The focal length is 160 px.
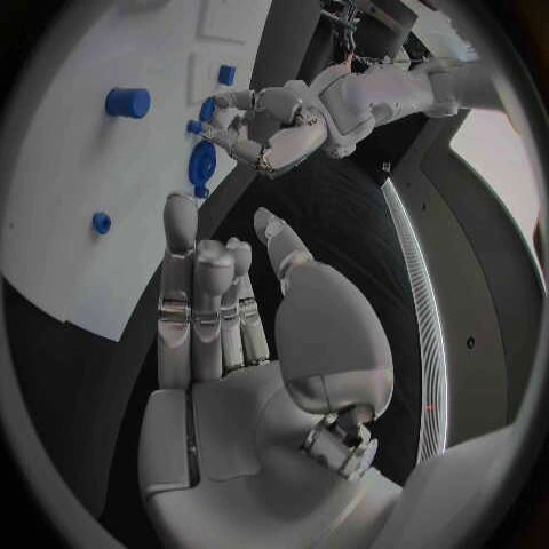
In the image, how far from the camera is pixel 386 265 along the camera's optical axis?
1.22 m

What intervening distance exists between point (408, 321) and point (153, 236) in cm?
173.0

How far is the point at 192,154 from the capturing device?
0.19 m

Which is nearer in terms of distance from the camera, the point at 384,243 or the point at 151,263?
the point at 151,263

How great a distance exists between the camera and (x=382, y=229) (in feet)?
4.88

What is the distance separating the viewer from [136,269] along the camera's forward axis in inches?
6.80

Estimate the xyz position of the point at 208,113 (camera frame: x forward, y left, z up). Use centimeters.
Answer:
(17.5, 9.2, 19.2)

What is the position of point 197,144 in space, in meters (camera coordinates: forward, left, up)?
(0.193, 0.112, 0.159)

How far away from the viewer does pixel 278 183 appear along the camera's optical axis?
1.10 meters

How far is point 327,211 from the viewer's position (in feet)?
3.87

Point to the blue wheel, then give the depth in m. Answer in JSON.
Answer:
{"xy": [203, 167], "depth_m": 0.217}

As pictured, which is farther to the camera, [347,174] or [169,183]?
[347,174]

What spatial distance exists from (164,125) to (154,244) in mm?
137

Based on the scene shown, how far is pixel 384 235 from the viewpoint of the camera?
1.46 meters

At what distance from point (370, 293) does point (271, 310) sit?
2.528ft

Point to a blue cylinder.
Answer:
[127, 102]

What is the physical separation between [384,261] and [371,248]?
0.20 meters

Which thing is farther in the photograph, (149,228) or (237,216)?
(237,216)

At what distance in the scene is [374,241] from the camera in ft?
4.25
